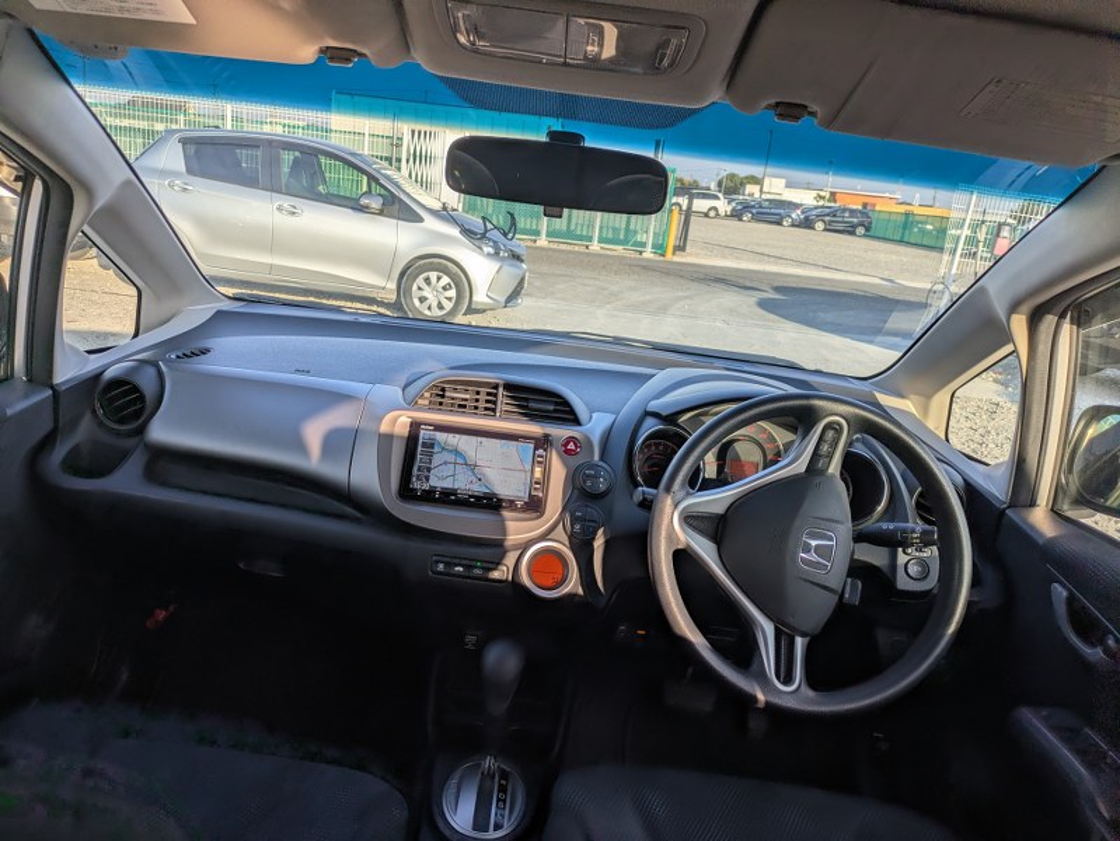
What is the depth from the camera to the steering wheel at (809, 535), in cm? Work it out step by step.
Edges: (647, 557), (973, 557)
Actual size parallel to the image plane ~ 38.8 cm
Apparent size = 973 - 647 = 326 px
Focal length ~ 810 px
Depth = focal length * actual size / apparent size = 810 * 38.8 / 326 = 96.4 cm
